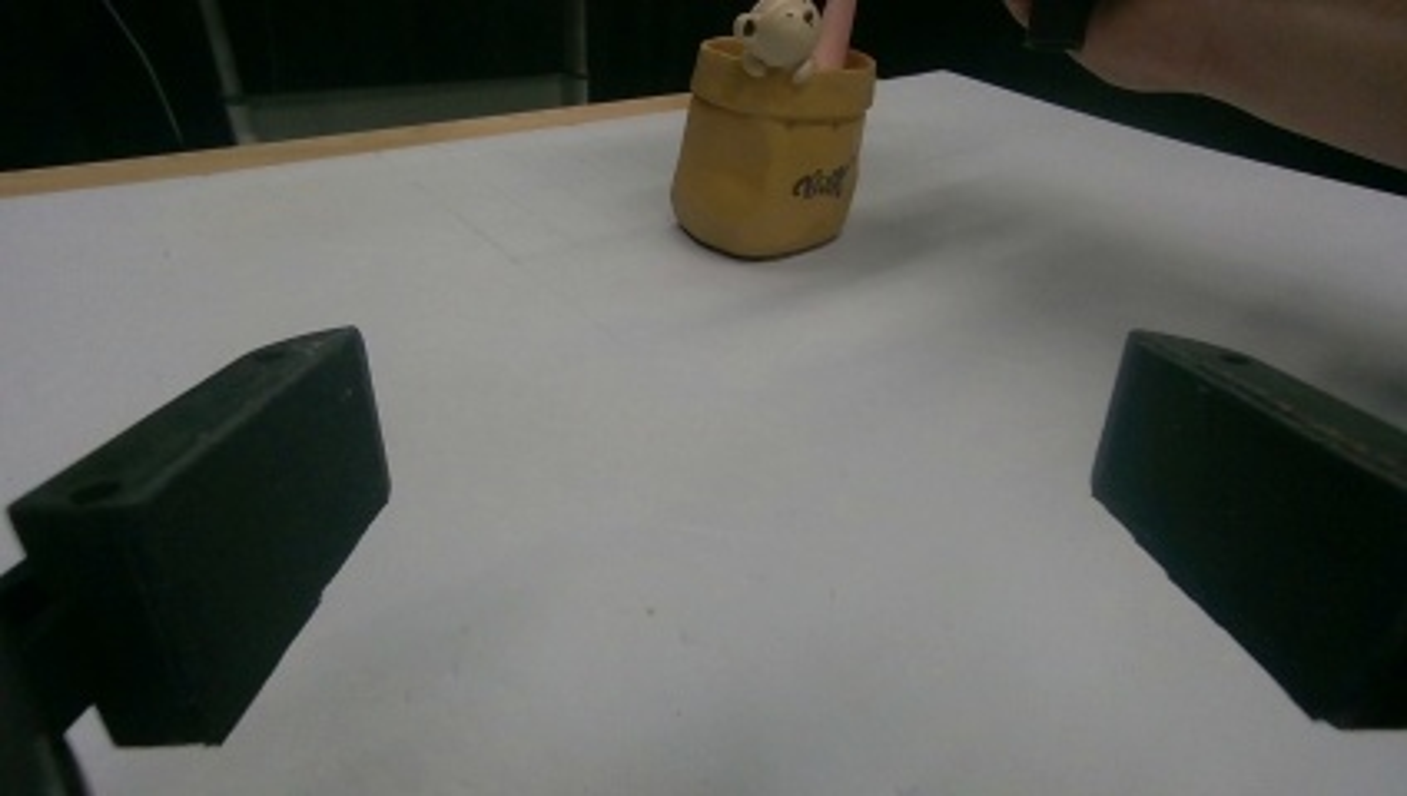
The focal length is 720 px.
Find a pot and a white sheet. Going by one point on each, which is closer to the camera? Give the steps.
Pot: at (764, 170), depth ≈ 28.9 cm
White sheet: at (741, 412), depth ≈ 22.3 cm
Comparison: 22.3 < 28.9
Closer: white sheet
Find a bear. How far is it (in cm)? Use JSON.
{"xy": [781, 31], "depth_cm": 25.6}
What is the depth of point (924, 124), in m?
0.525
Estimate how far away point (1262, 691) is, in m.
0.158
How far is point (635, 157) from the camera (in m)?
0.411
